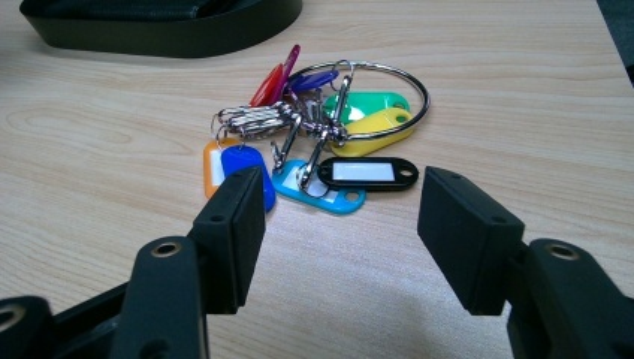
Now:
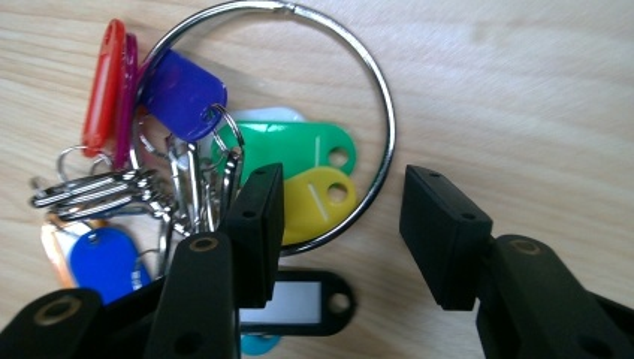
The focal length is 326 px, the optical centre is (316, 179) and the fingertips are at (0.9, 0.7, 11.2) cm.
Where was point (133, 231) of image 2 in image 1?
[262, 153]
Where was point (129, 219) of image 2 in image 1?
[261, 146]
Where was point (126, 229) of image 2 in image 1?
[258, 151]
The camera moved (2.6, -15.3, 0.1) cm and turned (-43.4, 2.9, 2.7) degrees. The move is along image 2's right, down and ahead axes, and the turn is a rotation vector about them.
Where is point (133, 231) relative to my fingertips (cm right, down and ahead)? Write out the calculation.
Same point in image 1: (262, 153)
Lens distortion: small
Corrected for the turn = (262, 153) rotated by (43.4, -2.9, -2.7) degrees = (203, -180)
Parallax in y = -180 − 231 = -411 px
Pixels from centre = -180 − 179 = -359 px
Depth = (focal length × move down − pixels from centre × move ahead) ÷ parallax = (326 × (-15.3) − (-359) × 0.1) ÷ (-411) = (-4987.8 − (-35.9)) ÷ (-411) = -4951.9 ÷ (-411) = 12.0 cm
Right of the camera = (x − centre x) × depth ÷ focal length = (133 − 316) × 12.0 ÷ 326 = -6.7 cm
Down from the camera = (y − centre y) × depth ÷ focal length = (231 − 179) × 12.0 ÷ 326 = 1.9 cm
Offset = (right, down, depth) − fingertips = (-6.7, 1.9, 12.0) − (0.9, 0.7, 11.2) = (-7.6, 1.2, 0.8) cm
Between the fingers? no
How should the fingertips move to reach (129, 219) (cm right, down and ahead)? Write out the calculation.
Same point in image 1: (261, 146)
Lens distortion: small
Corrected for the turn = (261, 146) rotated by (43.4, -2.9, -2.7) degrees = (199, -196)
Parallax in y = -196 − 219 = -415 px
Pixels from centre = -196 − 179 = -375 px
Depth = (focal length × move down − pixels from centre × move ahead) ÷ parallax = (326 × (-15.3) − (-375) × 0.1) ÷ (-415) = (-4987.8 − (-37.5)) ÷ (-415) = -4950.3 ÷ (-415) = 11.9 cm
Right of the camera = (x − centre x) × depth ÷ focal length = (129 − 316) × 11.9 ÷ 326 = -6.8 cm
Down from the camera = (y − centre y) × depth ÷ focal length = (219 − 179) × 11.9 ÷ 326 = 1.5 cm
Offset = (right, down, depth) − fingertips = (-6.8, 1.5, 11.9) − (0.9, 0.7, 11.2) = (-7.7, 0.8, 0.7) cm
Between the fingers? no
